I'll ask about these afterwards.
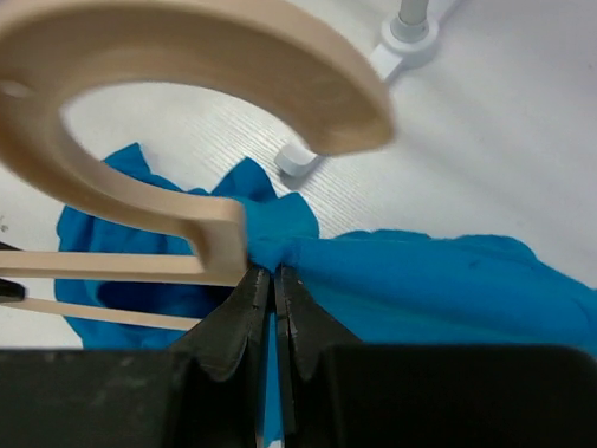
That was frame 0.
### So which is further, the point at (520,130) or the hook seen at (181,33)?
point at (520,130)

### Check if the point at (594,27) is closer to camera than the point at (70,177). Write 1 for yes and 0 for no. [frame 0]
0

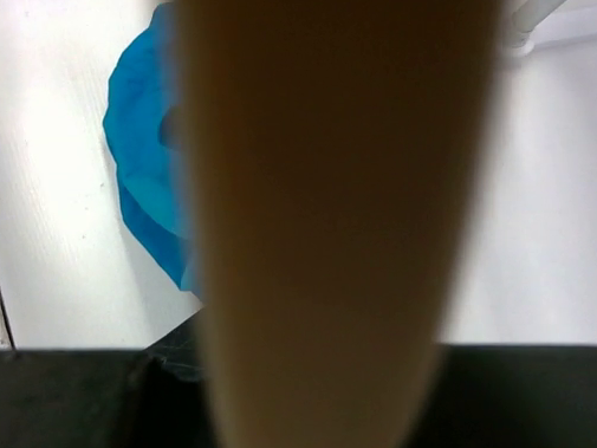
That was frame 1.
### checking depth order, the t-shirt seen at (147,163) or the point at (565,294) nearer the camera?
t-shirt seen at (147,163)

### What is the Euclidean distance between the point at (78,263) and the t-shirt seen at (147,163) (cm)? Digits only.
12.9

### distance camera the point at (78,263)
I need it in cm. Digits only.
40.2

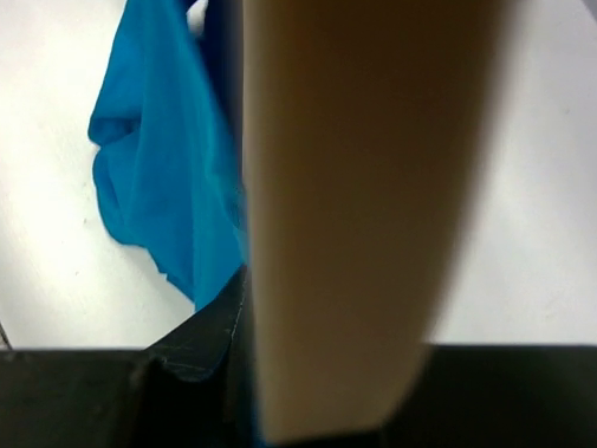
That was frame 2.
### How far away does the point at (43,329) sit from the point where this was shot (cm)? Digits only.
41.3

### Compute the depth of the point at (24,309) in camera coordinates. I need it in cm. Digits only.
41.2

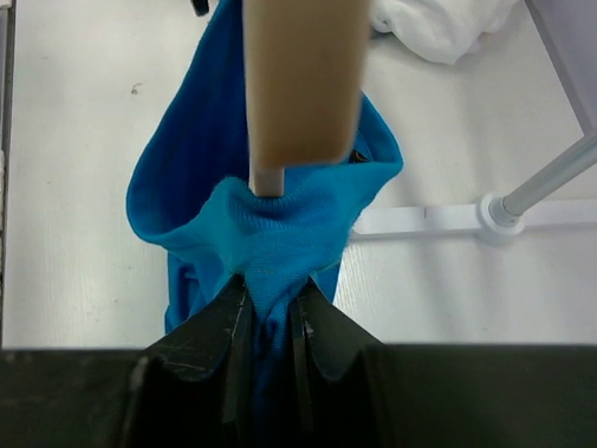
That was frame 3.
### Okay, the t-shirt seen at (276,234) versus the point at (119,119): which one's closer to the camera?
t-shirt seen at (276,234)

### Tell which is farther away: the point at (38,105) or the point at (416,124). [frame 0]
point at (416,124)

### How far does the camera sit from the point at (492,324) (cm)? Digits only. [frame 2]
47.5

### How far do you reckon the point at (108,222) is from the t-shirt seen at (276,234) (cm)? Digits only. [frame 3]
41.8

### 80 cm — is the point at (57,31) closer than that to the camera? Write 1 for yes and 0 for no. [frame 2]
1

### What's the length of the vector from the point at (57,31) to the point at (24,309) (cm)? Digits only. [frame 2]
27.4

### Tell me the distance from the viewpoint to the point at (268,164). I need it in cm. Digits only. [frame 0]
45.1

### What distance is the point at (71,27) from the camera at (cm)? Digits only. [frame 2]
44.8

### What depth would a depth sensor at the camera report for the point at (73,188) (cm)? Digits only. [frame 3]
48.6

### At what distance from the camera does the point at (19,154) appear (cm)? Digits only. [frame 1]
40.2

